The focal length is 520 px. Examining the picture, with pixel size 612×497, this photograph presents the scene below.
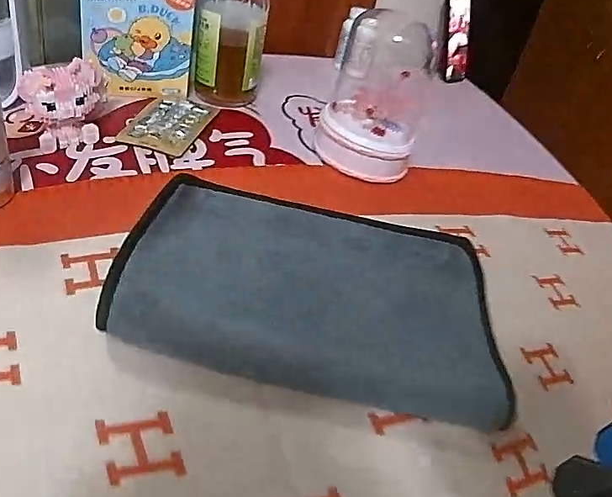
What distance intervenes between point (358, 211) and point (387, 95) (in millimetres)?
123

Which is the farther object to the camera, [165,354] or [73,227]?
[73,227]

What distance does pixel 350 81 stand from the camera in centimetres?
50.0

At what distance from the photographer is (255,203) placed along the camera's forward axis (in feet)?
1.480

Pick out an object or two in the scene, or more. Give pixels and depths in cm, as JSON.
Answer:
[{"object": "cream cloth", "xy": [105, 386], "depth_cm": 30.0}]

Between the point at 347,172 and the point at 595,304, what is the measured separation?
309 mm

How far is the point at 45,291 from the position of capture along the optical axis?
342 mm

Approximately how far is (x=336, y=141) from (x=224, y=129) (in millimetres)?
124

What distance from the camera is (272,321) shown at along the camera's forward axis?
35.1 cm

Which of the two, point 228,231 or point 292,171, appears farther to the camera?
point 292,171

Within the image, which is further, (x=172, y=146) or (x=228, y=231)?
(x=172, y=146)

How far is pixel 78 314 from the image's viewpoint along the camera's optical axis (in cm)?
33.4

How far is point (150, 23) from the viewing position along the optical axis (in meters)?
0.514

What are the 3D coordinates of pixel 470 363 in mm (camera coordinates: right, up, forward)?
(126, -79, 370)

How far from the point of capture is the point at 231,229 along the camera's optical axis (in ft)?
1.378

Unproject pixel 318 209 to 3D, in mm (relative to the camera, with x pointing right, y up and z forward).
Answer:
(11, 35, 464)

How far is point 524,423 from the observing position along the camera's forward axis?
1.216 ft

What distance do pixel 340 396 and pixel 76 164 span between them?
32.6cm
